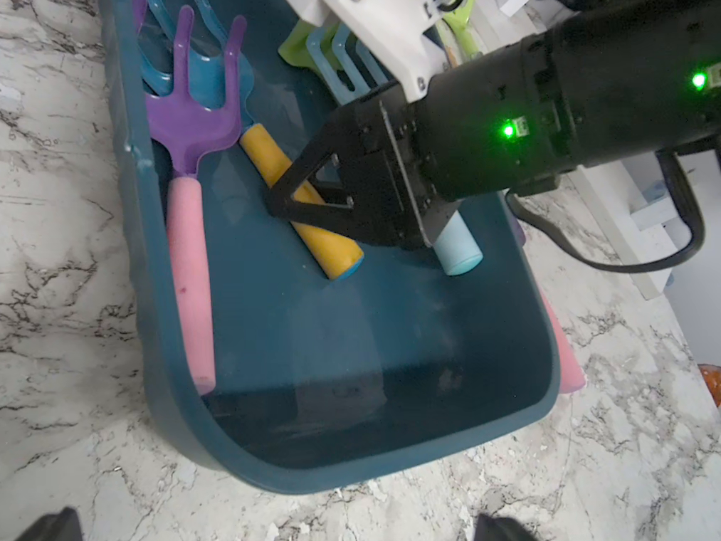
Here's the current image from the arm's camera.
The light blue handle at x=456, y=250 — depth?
~32.6 centimeters.
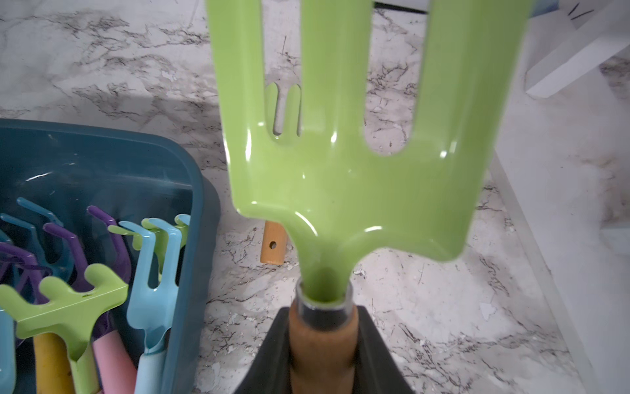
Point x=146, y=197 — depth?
~22.9 centimeters.
